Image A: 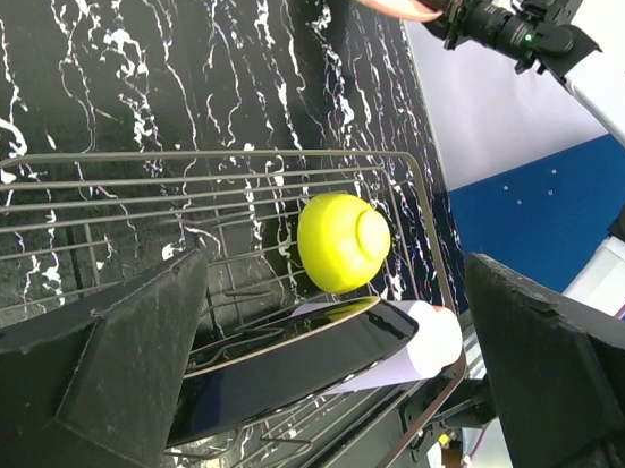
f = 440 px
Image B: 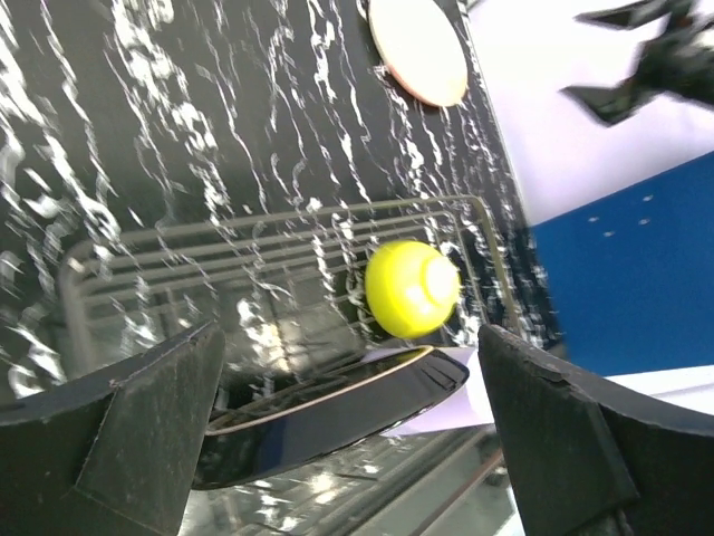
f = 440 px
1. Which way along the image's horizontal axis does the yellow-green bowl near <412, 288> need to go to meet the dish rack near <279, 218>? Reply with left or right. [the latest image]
left
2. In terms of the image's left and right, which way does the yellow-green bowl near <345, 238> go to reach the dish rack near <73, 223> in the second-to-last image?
left
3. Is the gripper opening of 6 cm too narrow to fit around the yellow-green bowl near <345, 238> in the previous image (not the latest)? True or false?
true
